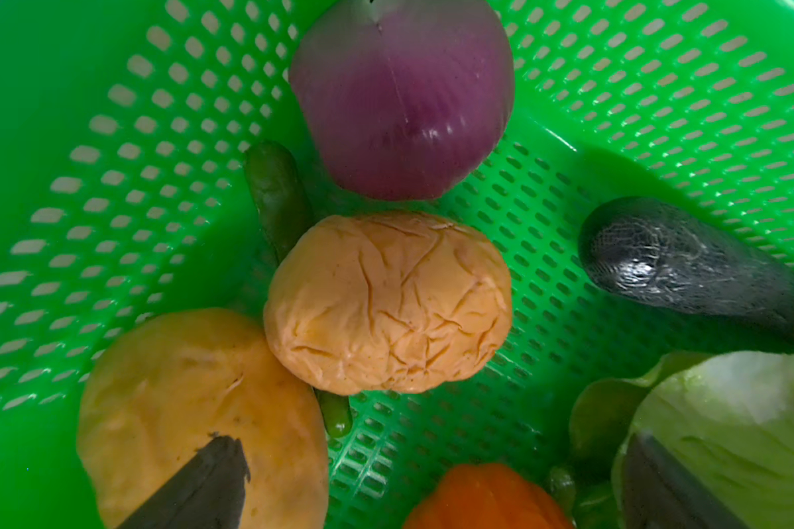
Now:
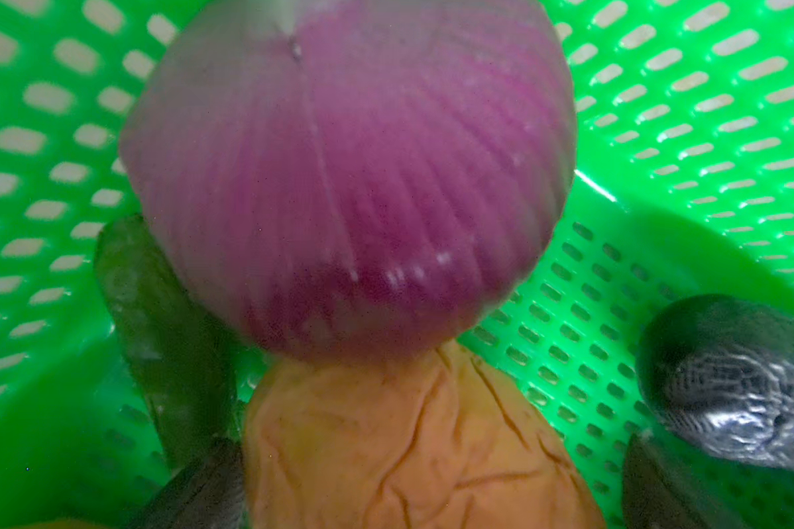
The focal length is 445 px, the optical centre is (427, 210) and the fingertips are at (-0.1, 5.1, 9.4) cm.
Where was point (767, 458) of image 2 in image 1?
[655, 291]
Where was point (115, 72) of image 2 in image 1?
[271, 53]
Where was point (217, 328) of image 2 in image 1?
[311, 212]
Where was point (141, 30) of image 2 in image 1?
[285, 32]
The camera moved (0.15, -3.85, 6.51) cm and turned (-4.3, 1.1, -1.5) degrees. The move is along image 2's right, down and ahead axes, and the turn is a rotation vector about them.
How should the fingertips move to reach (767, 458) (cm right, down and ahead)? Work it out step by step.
Match in image 1: (655, 291)
Lens distortion: small
Corrected for the turn = (655, 291) rotated by (4.3, -1.1, 1.5) degrees = (640, 262)
Disparity in y = 262 − 458 = -196 px
Pixels from centre = 262 − 210 = 52 px
Depth = (focal length × move down − pixels from centre × move ahead) ÷ disparity = (445 × (-3.85) − 52 × 6.51) ÷ (-196) = (-1713.25 − 338.52) ÷ (-196) = -2051.77 ÷ (-196) = 10.5 cm
Right of the camera ≈ 8.0 cm
Down from the camera ≈ 5.5 cm
From the fingertips = (right, down, depth) − fingertips = (8.0, 5.5, 10.5) − (-0.1, 5.1, 9.4) = (8.1, 0.4, 1.1) cm
Is that point where the fingertips would close? no
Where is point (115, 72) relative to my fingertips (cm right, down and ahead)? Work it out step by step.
Match in image 1: (271, 53)
Lens distortion: small
Corrected for the turn = (271, 53) rotated by (4.3, -1.1, 1.5) degrees = (261, 9)
Disparity in x = 261 − 115 = 146 px
Pixels from centre = 261 − 427 = -166 px
Depth = (focal length × move right − pixels from centre × move ahead) ÷ disparity = (445 × 0.15 − (-166) × 6.51) ÷ 146 = (66.75 − (-1080.66)) ÷ 146 = 1147.41 ÷ 146 = 7.9 cm
Right of the camera = (x − centre x) × depth ÷ focal length = (115 − 427) × 7.9 ÷ 445 = -5.5 cm
Down from the camera = (y − centre y) × depth ÷ focal length = (72 − 210) × 7.9 ÷ 445 = -2.4 cm
From the fingertips = (right, down, depth) − fingertips = (-5.5, -2.4, 7.9) − (-0.1, 5.1, 9.4) = (-5.4, -7.5, -1.5) cm
Is that point where the fingertips would close? no
